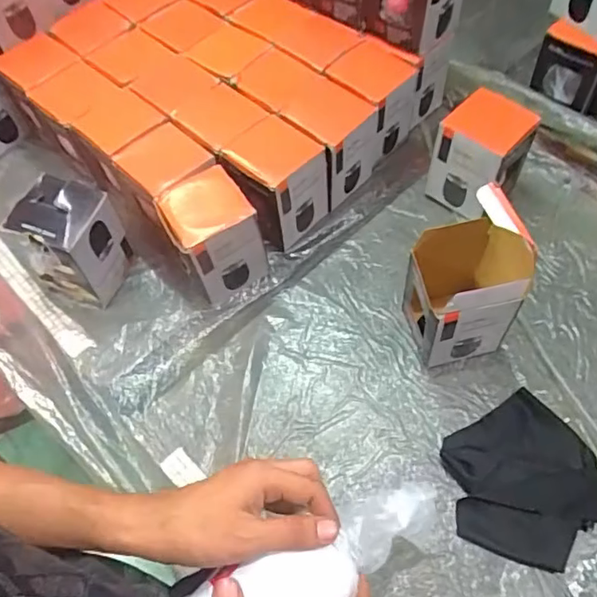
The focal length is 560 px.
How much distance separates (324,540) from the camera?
37.5 cm

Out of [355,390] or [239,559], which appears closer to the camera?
[239,559]

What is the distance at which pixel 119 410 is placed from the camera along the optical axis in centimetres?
66.1

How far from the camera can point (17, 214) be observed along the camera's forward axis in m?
0.656

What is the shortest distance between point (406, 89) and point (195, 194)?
1.063 ft

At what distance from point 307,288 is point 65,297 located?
1.030ft

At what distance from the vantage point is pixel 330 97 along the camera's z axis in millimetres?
771

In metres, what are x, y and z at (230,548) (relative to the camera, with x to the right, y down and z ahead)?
(-0.044, 0.164, 0.361)

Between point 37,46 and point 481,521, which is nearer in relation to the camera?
point 481,521

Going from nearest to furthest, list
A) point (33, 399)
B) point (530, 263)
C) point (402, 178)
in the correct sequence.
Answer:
point (530, 263)
point (33, 399)
point (402, 178)

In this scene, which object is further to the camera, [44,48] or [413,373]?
[44,48]

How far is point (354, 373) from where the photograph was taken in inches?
25.98

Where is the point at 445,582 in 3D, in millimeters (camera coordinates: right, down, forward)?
(146, 282, 533)

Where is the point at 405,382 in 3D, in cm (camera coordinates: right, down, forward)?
(12.6, 10.0, 65.0)

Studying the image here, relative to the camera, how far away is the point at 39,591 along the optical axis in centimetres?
27.0

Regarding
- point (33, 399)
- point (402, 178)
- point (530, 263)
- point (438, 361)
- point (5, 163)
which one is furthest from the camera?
point (5, 163)

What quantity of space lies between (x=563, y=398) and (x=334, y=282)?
1.015ft

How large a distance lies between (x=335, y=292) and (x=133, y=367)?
0.872ft

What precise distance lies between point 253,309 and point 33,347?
0.931ft

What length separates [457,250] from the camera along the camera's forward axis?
594 millimetres

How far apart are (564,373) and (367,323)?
241 mm

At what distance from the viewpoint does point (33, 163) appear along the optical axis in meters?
0.907

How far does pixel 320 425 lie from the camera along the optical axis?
0.629 meters
